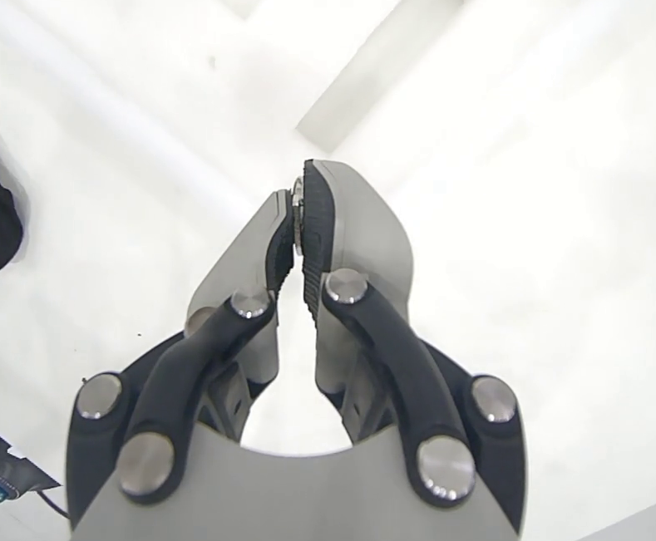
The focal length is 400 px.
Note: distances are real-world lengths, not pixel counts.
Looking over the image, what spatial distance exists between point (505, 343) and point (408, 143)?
160 mm

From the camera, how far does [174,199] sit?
24.0cm

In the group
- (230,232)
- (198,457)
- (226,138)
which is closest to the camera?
(198,457)

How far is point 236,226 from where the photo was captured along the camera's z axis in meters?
0.246

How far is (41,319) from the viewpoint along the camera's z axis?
290 millimetres

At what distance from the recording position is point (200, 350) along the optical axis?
7.9 centimetres

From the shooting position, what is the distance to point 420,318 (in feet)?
0.882

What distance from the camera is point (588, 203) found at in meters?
0.224

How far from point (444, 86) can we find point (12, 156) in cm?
26.1

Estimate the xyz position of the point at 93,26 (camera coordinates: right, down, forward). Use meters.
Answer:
(-0.111, -0.112, 0.161)

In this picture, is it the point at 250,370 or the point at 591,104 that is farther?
the point at 591,104

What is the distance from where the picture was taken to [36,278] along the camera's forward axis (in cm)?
27.3

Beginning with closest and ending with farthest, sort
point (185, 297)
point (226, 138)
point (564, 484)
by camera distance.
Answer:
1. point (226, 138)
2. point (185, 297)
3. point (564, 484)

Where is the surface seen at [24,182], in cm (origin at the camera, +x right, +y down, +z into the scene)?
(-19.7, -5.4, 23.7)

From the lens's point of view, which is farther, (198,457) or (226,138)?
(226,138)

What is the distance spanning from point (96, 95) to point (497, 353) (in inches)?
11.12

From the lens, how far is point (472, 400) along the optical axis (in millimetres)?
76

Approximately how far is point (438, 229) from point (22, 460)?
862 millimetres

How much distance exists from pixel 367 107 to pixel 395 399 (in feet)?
0.470

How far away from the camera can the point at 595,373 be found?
0.281m

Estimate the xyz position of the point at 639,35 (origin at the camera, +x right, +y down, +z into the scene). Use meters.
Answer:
(0.158, -0.116, 0.178)

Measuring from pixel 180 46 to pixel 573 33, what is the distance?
17.7cm

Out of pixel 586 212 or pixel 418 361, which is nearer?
pixel 418 361
